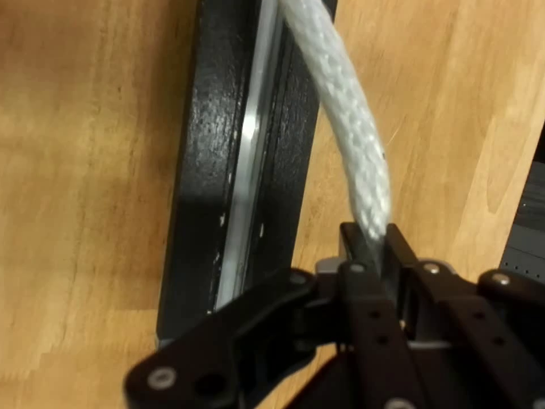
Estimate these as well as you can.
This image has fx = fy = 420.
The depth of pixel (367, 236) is 0.153m.
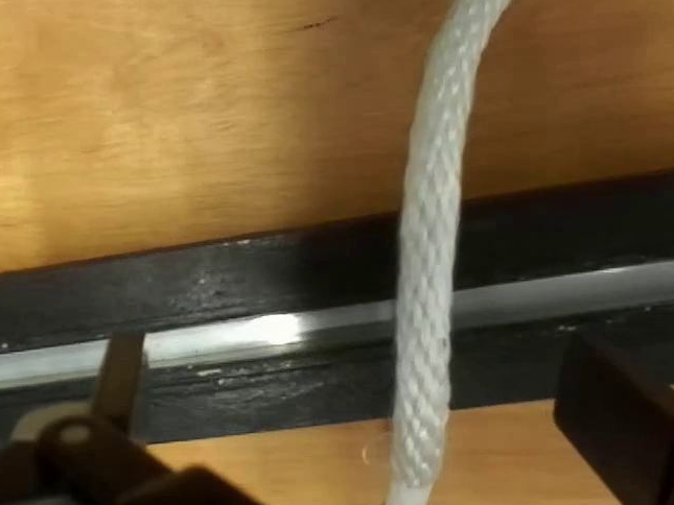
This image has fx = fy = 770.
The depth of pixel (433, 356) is 0.243m.
